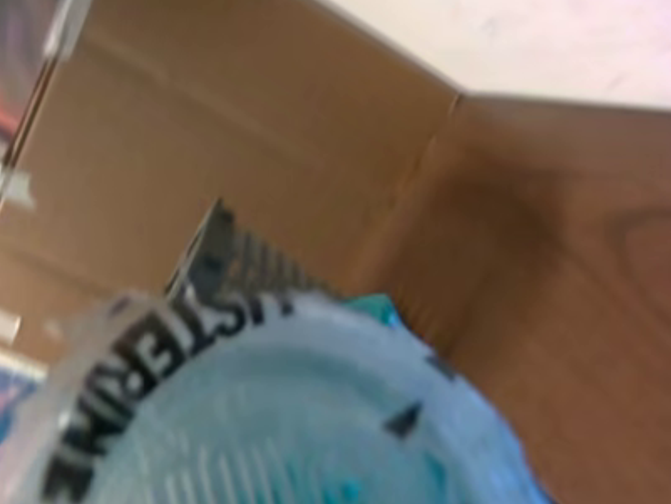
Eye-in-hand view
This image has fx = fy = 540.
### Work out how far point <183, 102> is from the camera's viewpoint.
87.5 cm.

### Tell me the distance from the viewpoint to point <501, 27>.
50.9 cm.

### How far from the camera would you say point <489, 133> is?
75.1 cm.

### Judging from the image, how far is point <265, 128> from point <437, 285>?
41.4 cm.

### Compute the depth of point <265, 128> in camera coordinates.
90.0 cm.

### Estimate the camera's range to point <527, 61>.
56.5 cm.

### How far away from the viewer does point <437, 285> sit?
67.2 cm.

